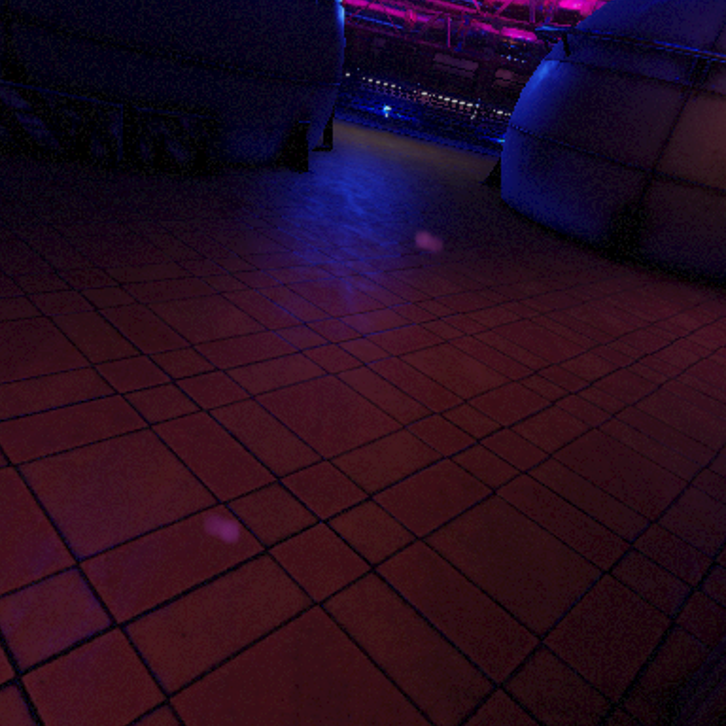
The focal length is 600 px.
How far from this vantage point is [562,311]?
856 cm

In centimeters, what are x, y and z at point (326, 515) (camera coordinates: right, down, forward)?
(-24, 96, 379)

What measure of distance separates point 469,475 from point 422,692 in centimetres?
188

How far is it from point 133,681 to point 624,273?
434 inches

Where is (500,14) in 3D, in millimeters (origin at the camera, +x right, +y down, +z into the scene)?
(9464, -24298, 42685)

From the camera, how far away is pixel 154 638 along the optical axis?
2.78 metres

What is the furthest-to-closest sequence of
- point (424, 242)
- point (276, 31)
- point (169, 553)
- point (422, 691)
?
point (276, 31), point (424, 242), point (169, 553), point (422, 691)

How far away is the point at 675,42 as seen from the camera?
1144 cm

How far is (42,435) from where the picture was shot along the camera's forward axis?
3784 millimetres

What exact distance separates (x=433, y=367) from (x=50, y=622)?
408cm

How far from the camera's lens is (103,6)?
973 cm

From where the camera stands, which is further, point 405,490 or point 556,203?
point 556,203

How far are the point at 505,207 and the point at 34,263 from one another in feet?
36.9

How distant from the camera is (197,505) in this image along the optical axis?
359 centimetres

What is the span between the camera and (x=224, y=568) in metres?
3.24

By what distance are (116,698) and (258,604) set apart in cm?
79

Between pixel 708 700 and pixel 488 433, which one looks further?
pixel 488 433

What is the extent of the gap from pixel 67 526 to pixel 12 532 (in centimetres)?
26

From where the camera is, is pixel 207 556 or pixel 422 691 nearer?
pixel 422 691

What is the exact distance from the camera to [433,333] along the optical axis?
22.2 feet

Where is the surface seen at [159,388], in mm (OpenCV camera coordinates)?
(-1558, 197, 4555)

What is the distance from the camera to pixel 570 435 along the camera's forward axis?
215 inches

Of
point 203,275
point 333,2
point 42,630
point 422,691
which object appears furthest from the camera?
point 333,2
